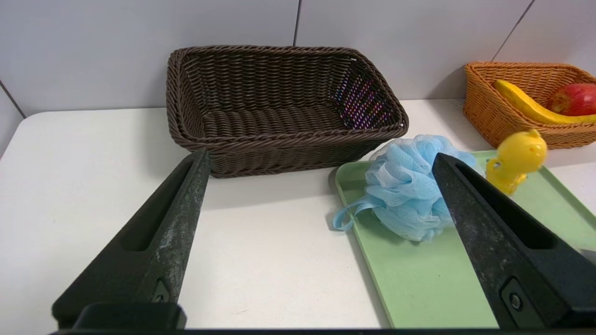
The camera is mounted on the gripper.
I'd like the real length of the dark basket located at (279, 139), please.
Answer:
~29.5 cm
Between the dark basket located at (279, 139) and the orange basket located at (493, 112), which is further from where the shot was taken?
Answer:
The orange basket
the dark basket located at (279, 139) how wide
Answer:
~19.0 cm
